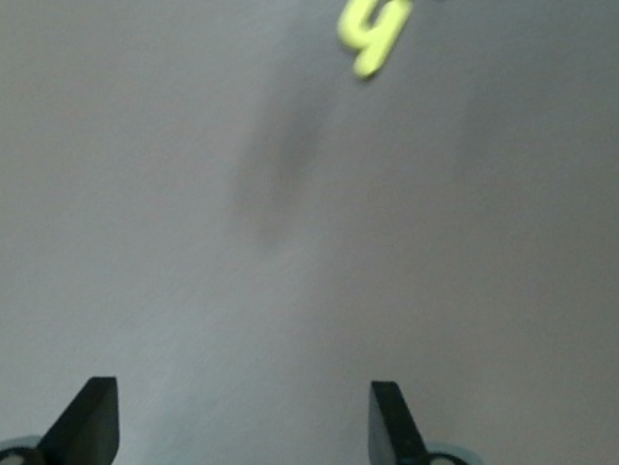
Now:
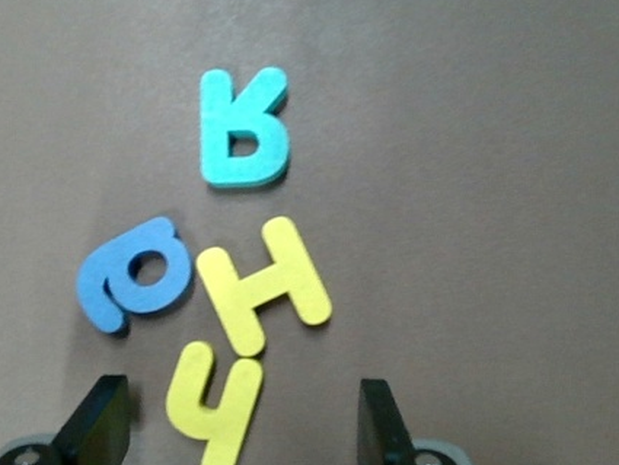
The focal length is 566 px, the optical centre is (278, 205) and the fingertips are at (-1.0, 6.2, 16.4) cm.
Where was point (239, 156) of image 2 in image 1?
out of view
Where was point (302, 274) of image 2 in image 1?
out of view
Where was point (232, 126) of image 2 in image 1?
out of view
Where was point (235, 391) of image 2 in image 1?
[386, 19]
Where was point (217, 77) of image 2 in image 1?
out of view
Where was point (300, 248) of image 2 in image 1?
out of view
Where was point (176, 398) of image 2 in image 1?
[346, 20]
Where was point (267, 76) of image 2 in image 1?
out of view
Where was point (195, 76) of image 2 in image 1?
out of view
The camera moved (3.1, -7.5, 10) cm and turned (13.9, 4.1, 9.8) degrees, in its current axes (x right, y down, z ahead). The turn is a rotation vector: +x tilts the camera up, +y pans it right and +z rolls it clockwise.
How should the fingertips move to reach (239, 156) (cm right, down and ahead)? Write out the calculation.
In image 1: out of view, so can't triangulate
Depth ≈ 16.2 cm
Right of the camera = (x - centre x) × depth / focal length = (239 - 278) × 16.2 / 566 = -1.1 cm
Down from the camera = (y - centre y) × depth / focal length = (156 - 205) × 16.2 / 566 = -1.4 cm
From the fingertips = (right, down, depth) - fingertips = (-1.1, -1.4, 16.2) - (-1.0, 6.2, 16.4) = (-0.1, -7.6, -0.2) cm
Would the fingertips close on that exact spot? no
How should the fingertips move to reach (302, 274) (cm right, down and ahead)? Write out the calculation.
In image 1: out of view, so can't triangulate
Depth ≈ 15.7 cm
Right of the camera = (x - centre x) × depth / focal length = (302 - 278) × 15.7 / 566 = 0.7 cm
Down from the camera = (y - centre y) × depth / focal length = (274 - 205) × 15.7 / 566 = 1.9 cm
From the fingertips = (right, down, depth) - fingertips = (0.7, 1.9, 15.7) - (-1.0, 6.2, 16.4) = (1.7, -4.3, -0.7) cm
Would the fingertips close on that exact spot? no
